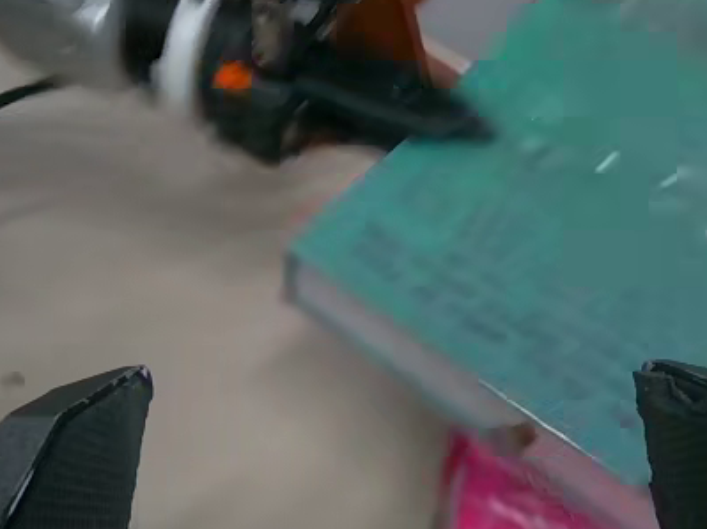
### How far does the point at column 62, row 524 lie from the point of view of this shot?
6.9 cm

### Which has the larger depth value, the point at column 135, row 85 or the point at column 532, row 383?
the point at column 135, row 85

### Distance of the point at column 516, row 494 from the lens?
26.3 cm

### The point at column 548, row 268 or the point at column 674, row 503: which one is nearer the camera?
the point at column 674, row 503

### Is distance camera to the point at column 319, row 45 smaller than 46 cm? (Y/N)
Y

### Find the real distance, not the image one, between the point at column 674, row 503 and the point at column 62, row 524.
7.5 cm

